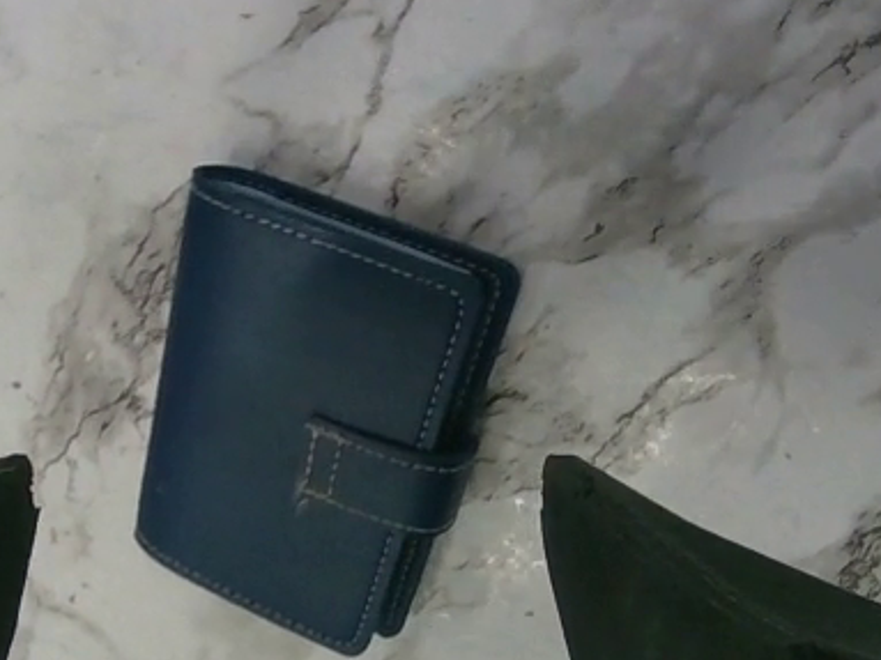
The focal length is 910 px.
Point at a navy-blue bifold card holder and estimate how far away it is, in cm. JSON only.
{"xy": [336, 332], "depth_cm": 19.3}
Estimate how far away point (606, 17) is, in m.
0.171
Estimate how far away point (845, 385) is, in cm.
17.7
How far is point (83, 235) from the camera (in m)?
0.237
